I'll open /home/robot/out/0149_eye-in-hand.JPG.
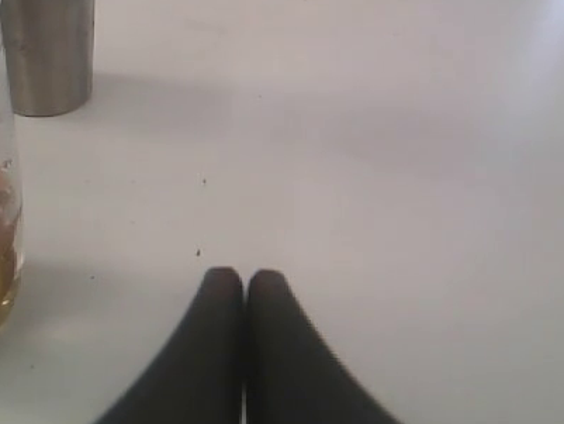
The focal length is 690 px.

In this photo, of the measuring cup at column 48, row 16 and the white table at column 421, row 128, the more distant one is the white table.
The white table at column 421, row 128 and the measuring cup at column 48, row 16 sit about 24.8cm from each other.
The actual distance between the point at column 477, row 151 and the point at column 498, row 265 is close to 10.5cm.
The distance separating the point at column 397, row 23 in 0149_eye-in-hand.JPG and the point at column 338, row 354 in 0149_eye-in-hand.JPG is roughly 36.6cm.
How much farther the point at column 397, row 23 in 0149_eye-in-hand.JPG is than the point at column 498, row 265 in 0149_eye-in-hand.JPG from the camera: 22.2cm.
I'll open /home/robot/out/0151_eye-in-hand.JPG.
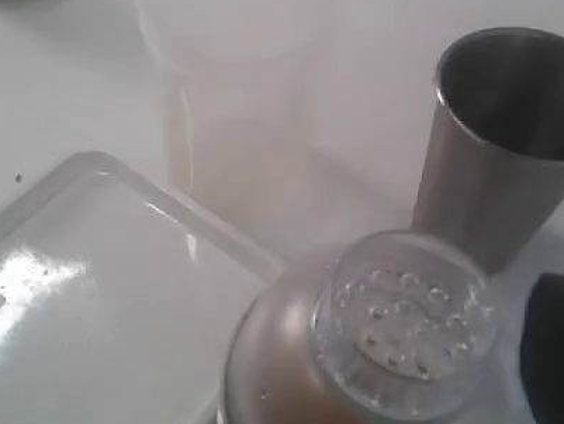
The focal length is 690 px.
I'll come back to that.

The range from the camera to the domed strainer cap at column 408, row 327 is 17.6cm.
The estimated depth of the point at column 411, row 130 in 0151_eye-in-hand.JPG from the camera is 48.2cm.
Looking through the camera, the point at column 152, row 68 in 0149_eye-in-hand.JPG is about 49.4cm away.
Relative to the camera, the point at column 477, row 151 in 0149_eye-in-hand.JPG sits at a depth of 45.3cm.
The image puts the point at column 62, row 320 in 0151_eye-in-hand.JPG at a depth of 38.4cm.
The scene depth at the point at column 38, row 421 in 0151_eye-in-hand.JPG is 35.2cm.
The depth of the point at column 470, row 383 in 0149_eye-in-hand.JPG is 31.3cm.
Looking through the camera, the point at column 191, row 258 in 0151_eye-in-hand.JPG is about 41.2cm away.
